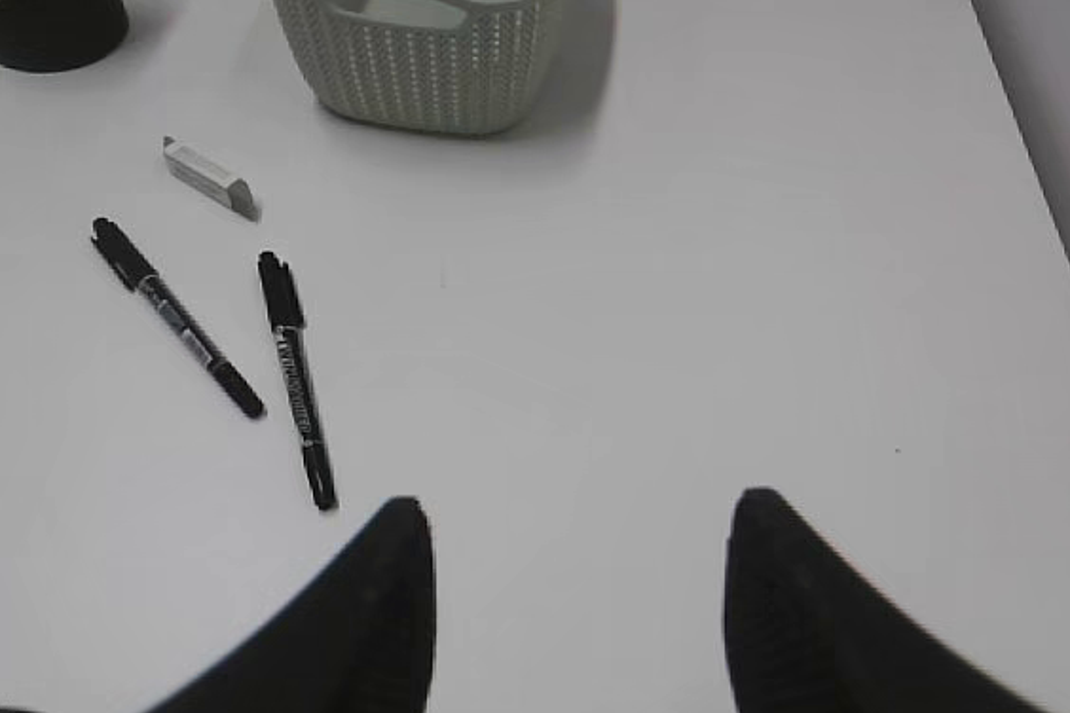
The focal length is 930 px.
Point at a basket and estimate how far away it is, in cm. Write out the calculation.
Position in the image: (422, 40)
Edge pixels: (289, 42), (556, 42)
Size in pixels = 556 - 289 = 267 px
Actual size: about 13.4 cm
Distance = focal length * actual size / size in pixels = 930 * 13.4 / 267 = 46.7 cm
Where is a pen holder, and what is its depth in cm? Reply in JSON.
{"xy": [54, 8], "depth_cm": 48.9}
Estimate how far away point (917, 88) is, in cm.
56.4
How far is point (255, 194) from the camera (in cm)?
46.8
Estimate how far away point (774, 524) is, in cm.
10.7
